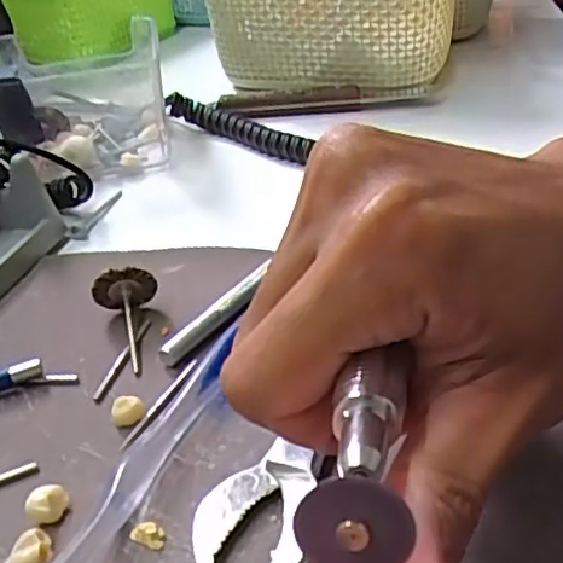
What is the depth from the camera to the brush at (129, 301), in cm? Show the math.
Edges: (154, 275), (135, 375)
Real size across the view ≈ 3.8 cm
Size in the image = √((154 - 135)² + (375 - 275)²) = 102 px
Focal length ≈ 740 px
Depth = focal length × real size / size in the image = 740 × 3.8 / 102 = 27.6 cm
